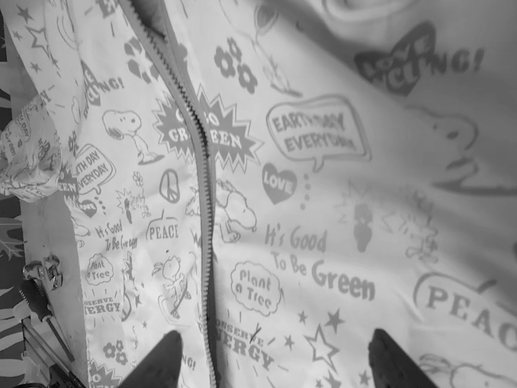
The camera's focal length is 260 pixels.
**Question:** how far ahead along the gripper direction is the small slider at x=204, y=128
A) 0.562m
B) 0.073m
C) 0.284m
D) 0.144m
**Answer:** D) 0.144m

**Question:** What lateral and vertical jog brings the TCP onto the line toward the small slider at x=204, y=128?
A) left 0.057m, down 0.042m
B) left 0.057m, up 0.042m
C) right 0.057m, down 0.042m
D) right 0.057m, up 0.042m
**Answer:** B) left 0.057m, up 0.042m

